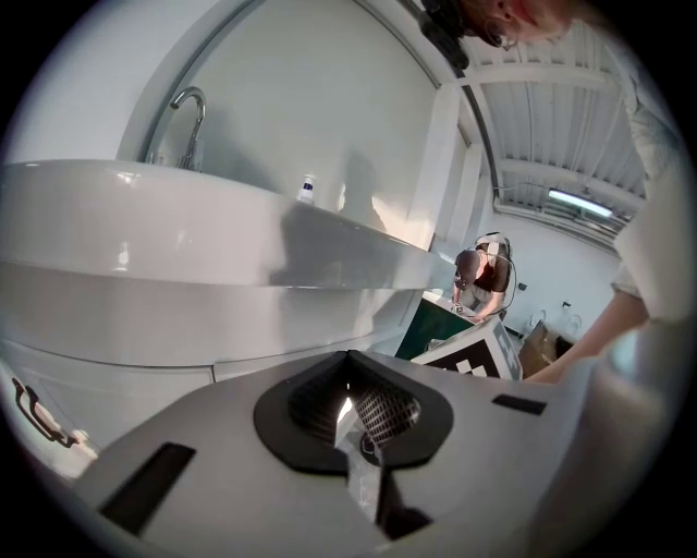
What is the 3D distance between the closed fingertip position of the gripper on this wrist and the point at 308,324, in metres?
0.066

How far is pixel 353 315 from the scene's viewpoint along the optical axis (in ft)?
0.649

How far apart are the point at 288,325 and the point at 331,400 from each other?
8.2 centimetres

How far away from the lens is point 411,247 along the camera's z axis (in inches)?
6.04

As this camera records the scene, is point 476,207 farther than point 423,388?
Yes

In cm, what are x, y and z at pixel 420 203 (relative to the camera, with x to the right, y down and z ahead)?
(56.1, -57.1, 114.8)

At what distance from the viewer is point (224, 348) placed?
0.367ft

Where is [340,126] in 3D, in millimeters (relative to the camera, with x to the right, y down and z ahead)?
(-38, -724, 629)

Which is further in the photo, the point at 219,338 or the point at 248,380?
the point at 219,338

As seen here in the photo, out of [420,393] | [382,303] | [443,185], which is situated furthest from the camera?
[443,185]

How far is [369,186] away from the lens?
0.876 m

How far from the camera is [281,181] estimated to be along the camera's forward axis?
582 millimetres

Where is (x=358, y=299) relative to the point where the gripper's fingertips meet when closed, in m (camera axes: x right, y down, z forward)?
(0.005, -0.027, 0.087)

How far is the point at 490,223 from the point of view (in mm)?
2742

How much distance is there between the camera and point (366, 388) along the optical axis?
3.37 inches

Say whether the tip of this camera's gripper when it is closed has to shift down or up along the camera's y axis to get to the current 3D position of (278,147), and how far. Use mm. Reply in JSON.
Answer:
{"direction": "up", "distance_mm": 562}

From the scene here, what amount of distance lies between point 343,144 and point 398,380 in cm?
93.1

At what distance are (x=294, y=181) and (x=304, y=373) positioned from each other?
0.731 m

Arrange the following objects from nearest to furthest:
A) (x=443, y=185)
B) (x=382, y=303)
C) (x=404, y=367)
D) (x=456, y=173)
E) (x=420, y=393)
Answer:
(x=420, y=393)
(x=404, y=367)
(x=382, y=303)
(x=443, y=185)
(x=456, y=173)

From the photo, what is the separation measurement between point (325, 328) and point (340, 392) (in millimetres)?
82

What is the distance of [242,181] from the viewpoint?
490 millimetres

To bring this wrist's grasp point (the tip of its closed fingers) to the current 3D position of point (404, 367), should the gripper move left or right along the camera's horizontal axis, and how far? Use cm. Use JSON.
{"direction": "right", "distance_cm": 2.4}

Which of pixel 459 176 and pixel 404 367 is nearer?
pixel 404 367

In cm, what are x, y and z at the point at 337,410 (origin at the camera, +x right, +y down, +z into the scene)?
(-0.7, 8.6, 8.9)

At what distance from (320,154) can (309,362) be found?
0.821 metres

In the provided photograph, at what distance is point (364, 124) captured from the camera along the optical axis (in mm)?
695

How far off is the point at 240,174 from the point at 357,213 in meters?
0.608
